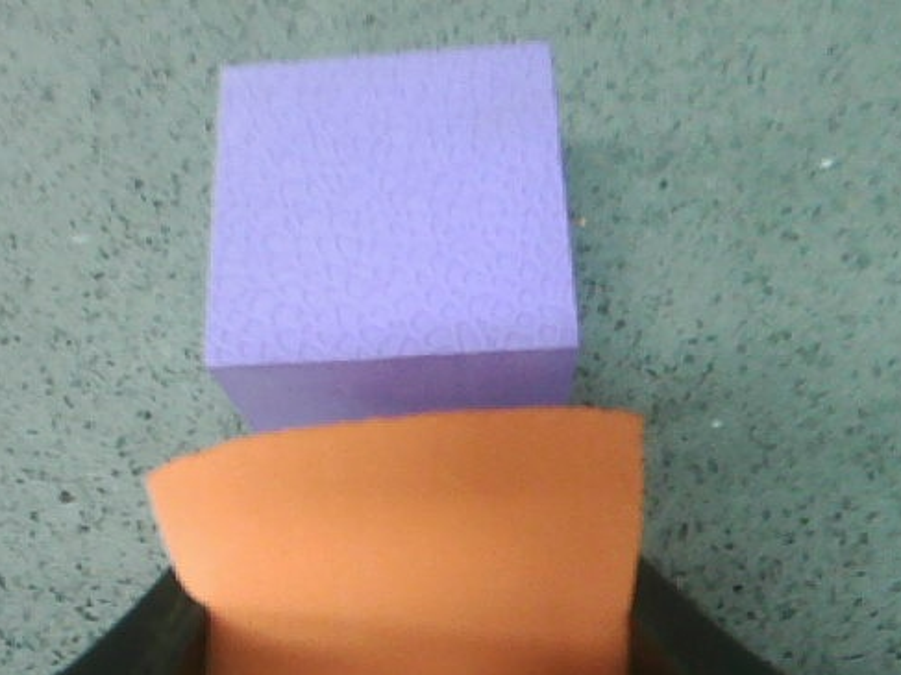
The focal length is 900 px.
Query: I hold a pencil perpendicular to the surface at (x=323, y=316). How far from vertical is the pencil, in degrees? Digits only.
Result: 1
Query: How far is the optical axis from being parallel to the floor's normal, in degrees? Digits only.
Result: 26
